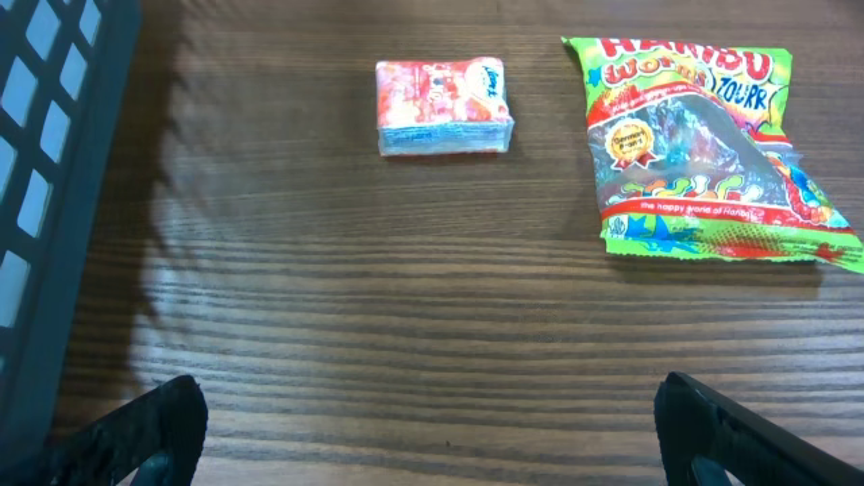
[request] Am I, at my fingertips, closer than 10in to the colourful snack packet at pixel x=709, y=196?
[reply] yes
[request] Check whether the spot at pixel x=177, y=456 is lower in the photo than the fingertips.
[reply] yes
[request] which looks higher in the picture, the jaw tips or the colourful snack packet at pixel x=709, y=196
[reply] the colourful snack packet at pixel x=709, y=196
